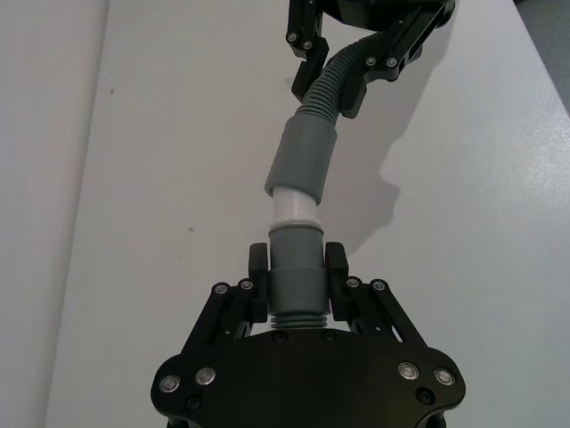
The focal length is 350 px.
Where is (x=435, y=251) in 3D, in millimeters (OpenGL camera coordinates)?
(108, -26, -250)

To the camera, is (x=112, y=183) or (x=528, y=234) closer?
(x=528, y=234)

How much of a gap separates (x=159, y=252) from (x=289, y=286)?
20.6 cm

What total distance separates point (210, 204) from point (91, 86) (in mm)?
305

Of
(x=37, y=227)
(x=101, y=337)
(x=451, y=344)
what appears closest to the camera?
(x=451, y=344)

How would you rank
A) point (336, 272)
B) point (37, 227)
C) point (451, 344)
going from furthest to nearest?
1. point (37, 227)
2. point (451, 344)
3. point (336, 272)

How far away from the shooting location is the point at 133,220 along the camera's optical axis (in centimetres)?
34.0

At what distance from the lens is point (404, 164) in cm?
28.6

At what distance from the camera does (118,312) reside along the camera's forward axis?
29.4cm

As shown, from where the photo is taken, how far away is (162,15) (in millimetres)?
524

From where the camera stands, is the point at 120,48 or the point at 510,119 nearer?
the point at 510,119

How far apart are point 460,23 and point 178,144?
12.09 inches

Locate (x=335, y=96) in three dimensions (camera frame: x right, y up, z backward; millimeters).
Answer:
(26, 59, -175)

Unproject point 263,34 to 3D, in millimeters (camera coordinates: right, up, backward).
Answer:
(-26, 222, -427)

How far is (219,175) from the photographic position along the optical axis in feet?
1.117

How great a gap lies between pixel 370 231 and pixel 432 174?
0.221 ft

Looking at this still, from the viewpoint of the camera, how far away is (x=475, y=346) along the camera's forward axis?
0.706 ft

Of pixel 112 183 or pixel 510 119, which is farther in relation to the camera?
pixel 112 183

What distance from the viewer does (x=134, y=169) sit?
0.375 metres

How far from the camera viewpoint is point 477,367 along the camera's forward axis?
0.688ft

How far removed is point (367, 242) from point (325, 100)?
12.9 centimetres

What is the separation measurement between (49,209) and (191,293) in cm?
21.6

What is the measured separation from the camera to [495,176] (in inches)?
10.26
